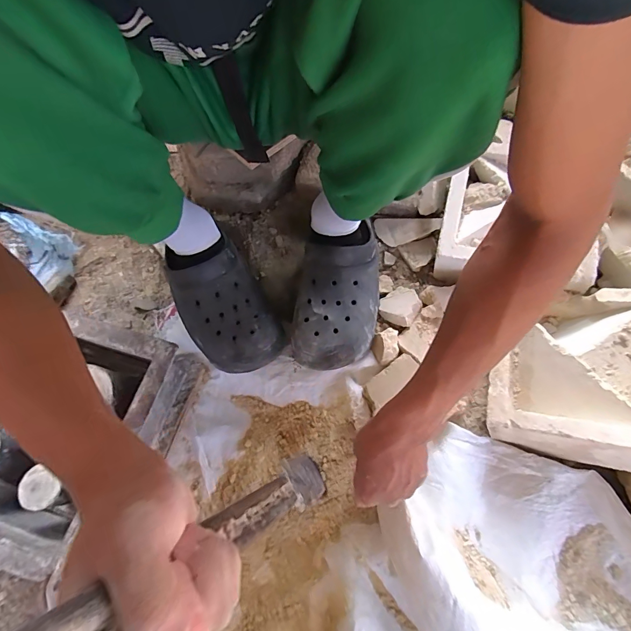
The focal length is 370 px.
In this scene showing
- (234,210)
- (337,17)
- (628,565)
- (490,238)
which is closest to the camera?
(337,17)

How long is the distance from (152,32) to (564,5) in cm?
24.1

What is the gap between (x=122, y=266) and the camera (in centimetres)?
64.0

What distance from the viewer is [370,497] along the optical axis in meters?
0.39

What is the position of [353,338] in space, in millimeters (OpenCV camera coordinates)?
(51, 27, 486)

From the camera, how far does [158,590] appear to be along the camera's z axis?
0.16 meters

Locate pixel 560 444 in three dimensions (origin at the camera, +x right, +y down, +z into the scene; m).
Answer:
(0.285, 0.148, 0.428)

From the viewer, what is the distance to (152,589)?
0.523ft

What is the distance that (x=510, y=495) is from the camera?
46.4cm

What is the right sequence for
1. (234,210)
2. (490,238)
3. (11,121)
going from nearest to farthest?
(11,121) < (490,238) < (234,210)

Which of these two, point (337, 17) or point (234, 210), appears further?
point (234, 210)

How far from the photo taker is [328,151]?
331mm

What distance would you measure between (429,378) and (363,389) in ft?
0.63

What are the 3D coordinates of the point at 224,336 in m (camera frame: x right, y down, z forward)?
(-0.120, 0.025, 0.506)

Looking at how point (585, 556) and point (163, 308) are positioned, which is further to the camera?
point (163, 308)

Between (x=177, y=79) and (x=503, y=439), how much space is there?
21.44 inches

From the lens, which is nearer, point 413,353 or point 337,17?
point 337,17

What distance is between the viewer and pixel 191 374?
551 millimetres

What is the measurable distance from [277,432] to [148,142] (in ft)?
1.31

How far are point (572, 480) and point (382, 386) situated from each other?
257 millimetres

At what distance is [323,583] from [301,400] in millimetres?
209

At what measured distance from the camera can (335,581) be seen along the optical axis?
1.522ft

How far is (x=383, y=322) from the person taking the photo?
55.2 cm
